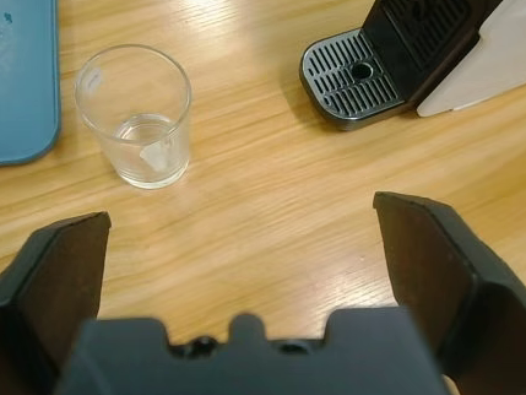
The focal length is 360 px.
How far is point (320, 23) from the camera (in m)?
0.363
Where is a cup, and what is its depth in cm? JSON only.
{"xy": [134, 93], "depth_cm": 31.5}
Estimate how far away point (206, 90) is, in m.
0.331
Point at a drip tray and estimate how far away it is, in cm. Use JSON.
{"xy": [348, 85], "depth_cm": 31.7}
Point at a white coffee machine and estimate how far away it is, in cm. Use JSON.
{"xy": [486, 7], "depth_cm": 22.5}
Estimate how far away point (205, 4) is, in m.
0.354
